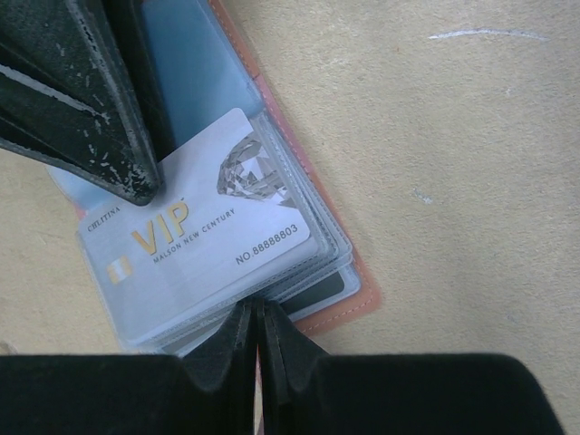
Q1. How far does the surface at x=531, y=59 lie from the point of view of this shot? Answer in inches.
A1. ~5.3 in

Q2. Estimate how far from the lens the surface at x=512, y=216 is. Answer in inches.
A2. ~5.6 in

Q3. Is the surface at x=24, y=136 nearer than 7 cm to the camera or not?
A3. no

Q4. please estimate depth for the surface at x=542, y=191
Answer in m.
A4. ~0.140 m

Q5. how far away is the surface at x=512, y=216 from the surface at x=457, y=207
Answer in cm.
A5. ~1.8 cm

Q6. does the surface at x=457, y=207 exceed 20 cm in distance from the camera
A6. no

